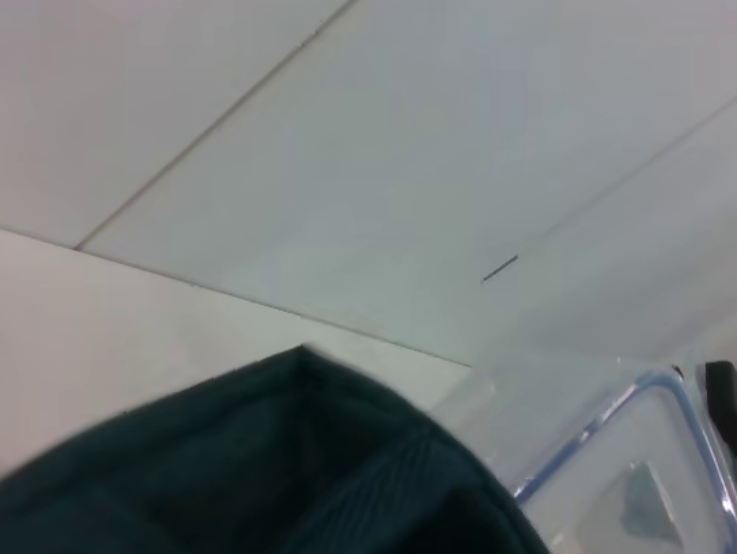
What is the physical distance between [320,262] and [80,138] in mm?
226

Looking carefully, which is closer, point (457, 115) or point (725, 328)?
point (457, 115)

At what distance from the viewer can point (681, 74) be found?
594 mm

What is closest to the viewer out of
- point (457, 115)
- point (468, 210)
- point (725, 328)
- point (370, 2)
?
point (370, 2)

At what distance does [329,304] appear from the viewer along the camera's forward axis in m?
0.66

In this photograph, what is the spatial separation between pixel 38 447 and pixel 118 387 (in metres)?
0.07

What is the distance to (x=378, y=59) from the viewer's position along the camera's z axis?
1.465ft

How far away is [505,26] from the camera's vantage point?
1.536 feet

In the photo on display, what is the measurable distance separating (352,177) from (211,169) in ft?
0.33

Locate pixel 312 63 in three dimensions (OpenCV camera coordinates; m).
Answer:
(-0.029, -0.110, 0.429)

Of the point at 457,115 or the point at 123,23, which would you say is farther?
the point at 457,115

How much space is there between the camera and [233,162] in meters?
0.47

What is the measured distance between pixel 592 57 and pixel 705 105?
16.7 centimetres

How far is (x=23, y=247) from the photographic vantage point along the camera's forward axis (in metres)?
0.45

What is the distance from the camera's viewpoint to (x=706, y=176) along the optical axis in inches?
30.07

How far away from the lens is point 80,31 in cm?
35.8

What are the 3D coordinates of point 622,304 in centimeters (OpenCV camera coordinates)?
(29.9, 3.2, 97.6)
